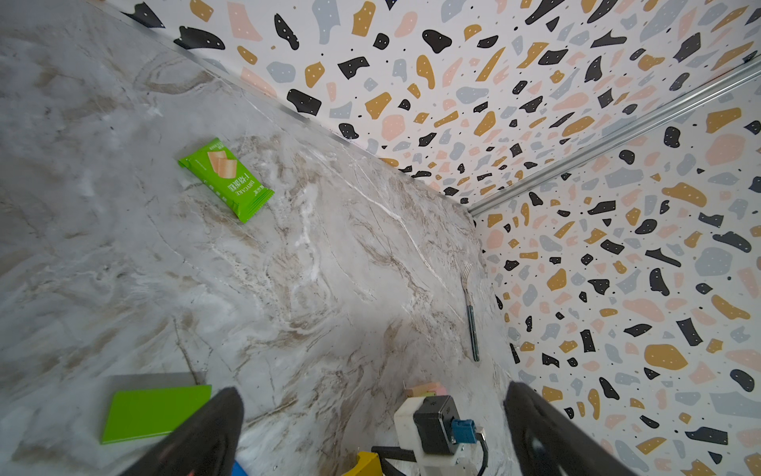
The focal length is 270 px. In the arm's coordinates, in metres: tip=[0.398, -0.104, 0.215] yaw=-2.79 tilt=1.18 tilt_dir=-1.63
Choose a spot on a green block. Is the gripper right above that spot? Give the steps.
Green block: pixel (146, 413)
Where the gripper would land: (198, 418)
Error right in the picture ≈ -0.038 m
Error up in the picture ≈ 0.002 m
Picture right, in the arm's axes = (cos(yaw), sin(yaw)) = (cos(-2.79), sin(-2.79)) = (-0.939, -0.344)
Picture up, in the arm's axes = (-sin(yaw), cos(yaw)) = (0.344, -0.939)
Move = error right * picture right + error up * picture up = -0.038 * (-0.939, -0.344) + 0.002 * (0.344, -0.939) = (0.036, 0.011) m
Goal = tip + move = (0.398, -0.104) + (0.036, 0.011) = (0.434, -0.093) m
Distance to move = sqrt(0.036^2 + 0.011^2) = 0.038 m
Lined up (within 0.02 m)? 0.038 >= 0.02, so no
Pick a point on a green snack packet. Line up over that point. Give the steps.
Green snack packet: pixel (212, 162)
Where the gripper would land: (198, 418)
Error right in the picture ≈ -0.058 m (measured parallel to the ground, though from here the point appears right of the landing spot)
Error up in the picture ≈ 0.218 m
Picture right, in the arm's axes = (cos(yaw), sin(yaw)) = (cos(-2.79), sin(-2.79)) = (-0.939, -0.344)
Picture up, in the arm's axes = (-sin(yaw), cos(yaw)) = (0.344, -0.939)
Move = error right * picture right + error up * picture up = -0.058 * (-0.939, -0.344) + 0.218 * (0.344, -0.939) = (0.129, -0.185) m
Goal = tip + move = (0.398, -0.104) + (0.129, -0.185) = (0.527, -0.289) m
Distance to move = sqrt(0.129^2 + (-0.185)^2) = 0.226 m
Lined up already (within 0.02 m)? 0.226 >= 0.02, so no
